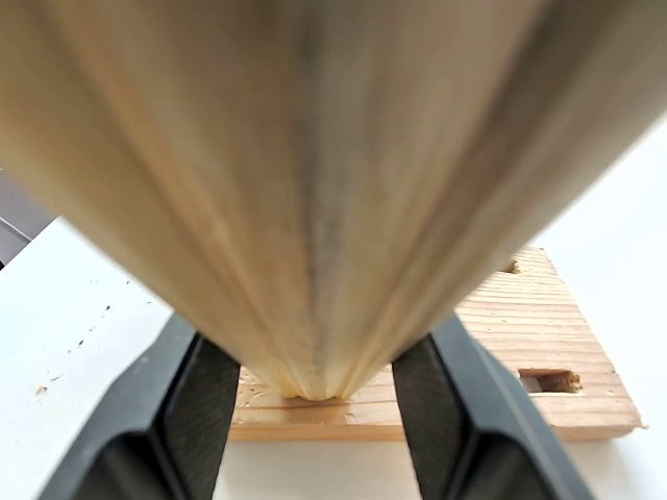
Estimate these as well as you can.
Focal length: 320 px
### Which is farther from the spot the photo was taken from, the surface at [347, 379] or the surface at [565, 306]?
the surface at [565, 306]

### Which is farther from the spot the photo was taken from, the surface at [431, 147] or the surface at [603, 381]?
the surface at [603, 381]

### Which is farther from the spot the photo was taken from, the surface at [528, 190] or the surface at [55, 359]?
the surface at [55, 359]

